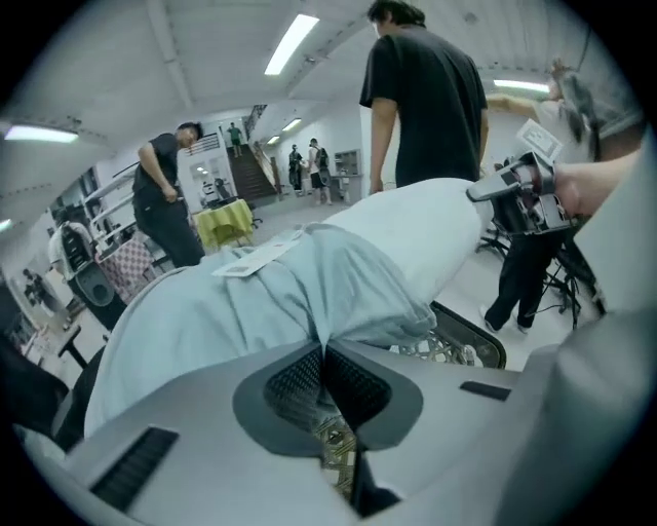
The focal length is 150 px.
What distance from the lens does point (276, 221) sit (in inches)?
125.61

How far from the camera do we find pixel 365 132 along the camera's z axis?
2.83 m

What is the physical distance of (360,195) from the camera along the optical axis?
3.67 meters

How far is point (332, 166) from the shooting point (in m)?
3.98

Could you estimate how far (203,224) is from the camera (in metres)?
1.47

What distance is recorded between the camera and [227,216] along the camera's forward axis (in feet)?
5.06

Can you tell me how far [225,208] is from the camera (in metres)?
1.50
